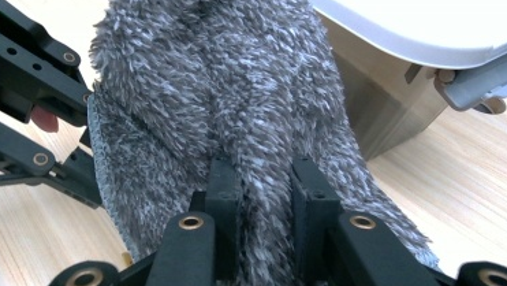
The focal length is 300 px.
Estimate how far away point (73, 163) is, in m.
0.115
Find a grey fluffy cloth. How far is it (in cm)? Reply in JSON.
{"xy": [215, 65], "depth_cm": 9.9}
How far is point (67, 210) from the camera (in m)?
0.221
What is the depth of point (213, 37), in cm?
10.4
